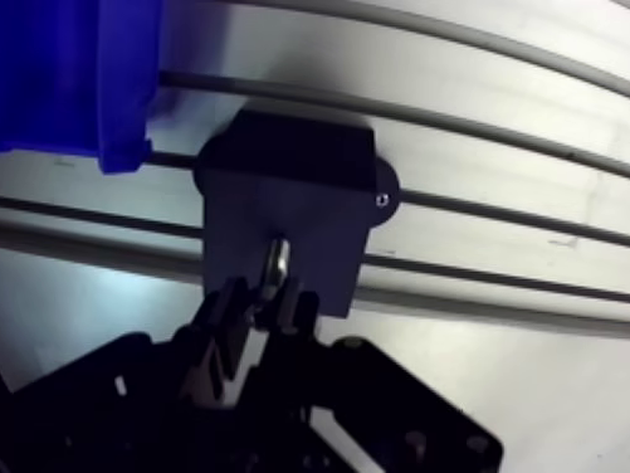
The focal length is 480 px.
The difference in camera distance, the spot at x=400, y=354 minus the spot at x=210, y=337, is 21 cm.
The spot at x=49, y=146 has a depth from the camera of 23 cm.
The distance of the spot at x=400, y=354 from the spot at x=154, y=117 is about 23 cm.
